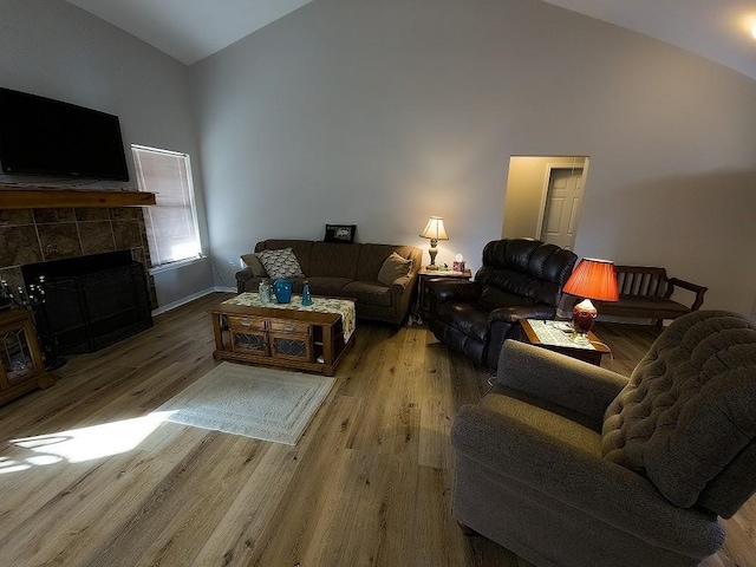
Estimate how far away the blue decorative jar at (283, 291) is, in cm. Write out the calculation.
Edge pixels: (282, 278), (282, 304)
Physical size ≈ 23.5 cm
Size in the image = 304 − 278 = 26 px
Focal length ≈ 320 px
Distance from the camera = focal length × physical size / size in the image = 320 × 23.5 / 26 = 289.2 cm
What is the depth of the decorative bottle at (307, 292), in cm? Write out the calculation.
Edge pixels: (304, 281), (308, 306)
Physical size ≈ 23.3 cm
Size in the image = √((308 − 304)² + (306 − 281)²) = 25 px
Distance from the camera = focal length × physical size / size in the image = 320 × 23.3 / 25 = 298.2 cm
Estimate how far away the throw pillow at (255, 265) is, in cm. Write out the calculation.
Edge pixels: (249, 253), (261, 278)
Physical size ≈ 35.0 cm
Size in the image = √((261 − 249)² + (278 − 253)²) = 28 px
Distance from the camera = focal length × physical size / size in the image = 320 × 35.0 / 28 = 400.0 cm
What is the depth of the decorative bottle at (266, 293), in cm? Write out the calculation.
Edge pixels: (265, 279), (265, 304)
Physical size ≈ 24.1 cm
Size in the image = 304 − 279 = 25 px
Distance from the camera = focal length × physical size / size in the image = 320 × 24.1 / 25 = 308.5 cm
